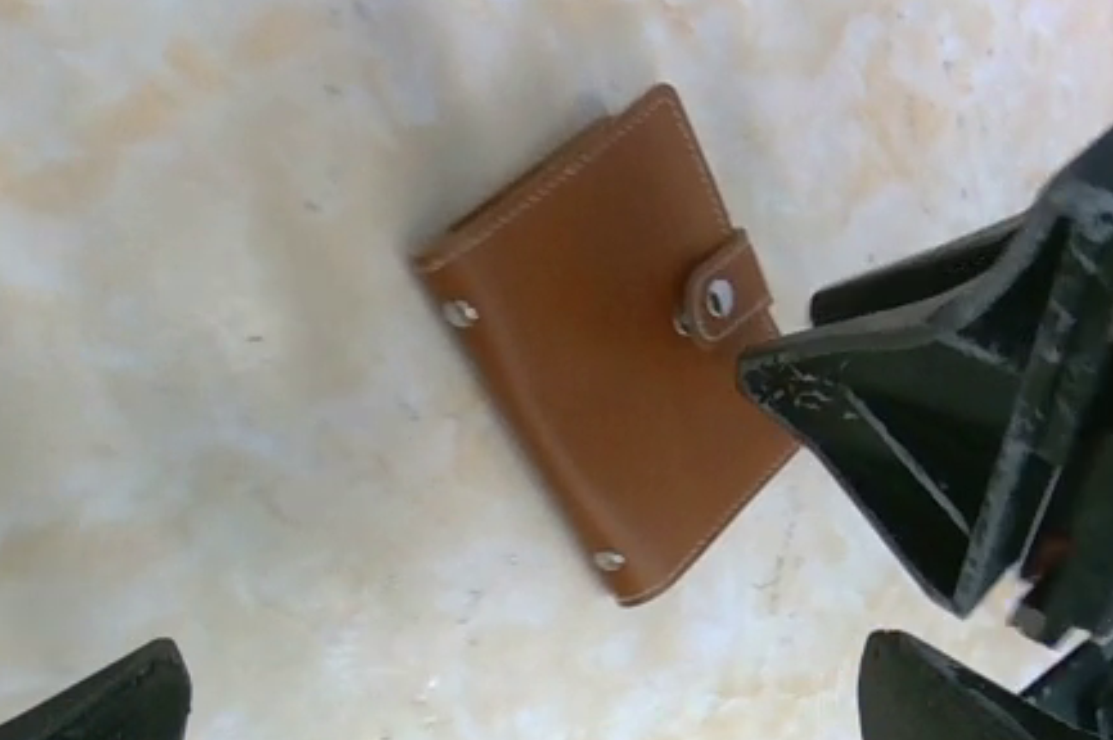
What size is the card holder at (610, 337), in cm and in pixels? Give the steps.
True size ≈ 10.4 cm
Edges: (535, 166), (741, 510)
Size in pixels = sqrt((741 - 535)^2 + (510 - 166)^2) = 401 px
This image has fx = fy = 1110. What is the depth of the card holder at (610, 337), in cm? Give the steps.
Distance = focal length * true size / size in pixels = 1110 * 10.4 / 401 = 28.8 cm
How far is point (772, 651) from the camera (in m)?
0.332
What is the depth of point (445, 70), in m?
0.256
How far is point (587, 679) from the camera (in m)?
0.293
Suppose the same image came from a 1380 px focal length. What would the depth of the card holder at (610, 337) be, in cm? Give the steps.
Distance = focal length * true size / size in pixels = 1380 * 10.4 / 401 = 35.8 cm
